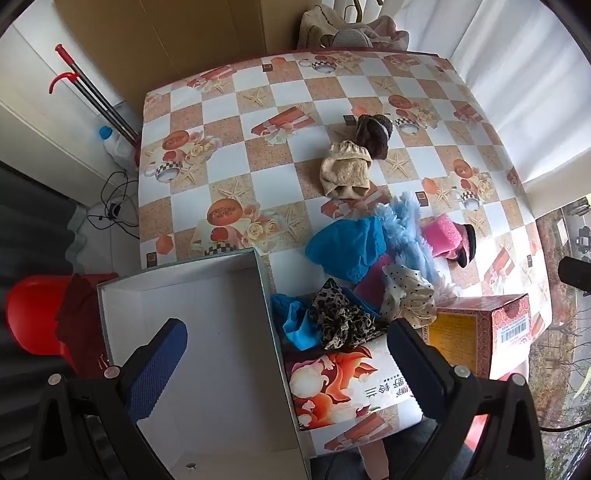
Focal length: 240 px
Could you figure out which of the open white box at (215, 337) and the leopard scrunchie at (343, 318) is farther away? the open white box
In this photo, does the polka-dot scrunchie at (409, 294) lie less than 60 cm from the point the shot was taken from? Yes or no? yes
the beige sock at (345, 176) or the pink sock at (448, 236) nearer to camera the pink sock
Say which is nearer to the lens: the checkered table at (222, 162) or the blue cloth at (347, 248). the blue cloth
Okay, the point at (266, 360) versus the red patterned carton at (483, 333): which one's closer to the camera? the red patterned carton at (483, 333)
